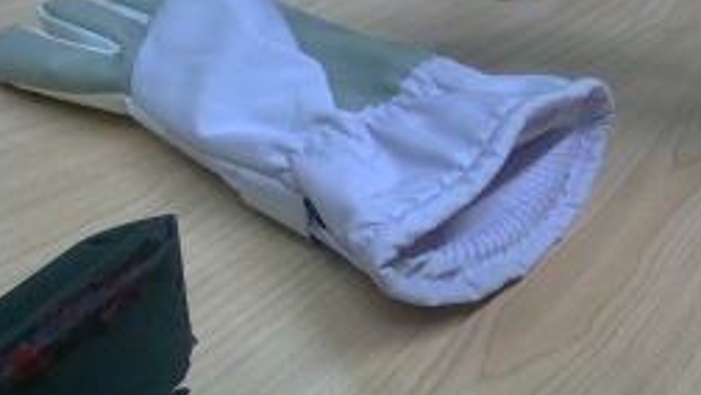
**Question:** Please estimate how far the spot at <285, 223> lies from the spot at <243, 287>. [centimetres]
**Answer:** 2.3 cm

**Question:** Give me the depth of the spot at <243, 251>. [centimetres]
**Answer:** 18.9 cm

**Question:** Tell me which of the spot at <285, 223> and the spot at <187, 15> is more distant from the lens.
**Answer:** The spot at <187, 15>

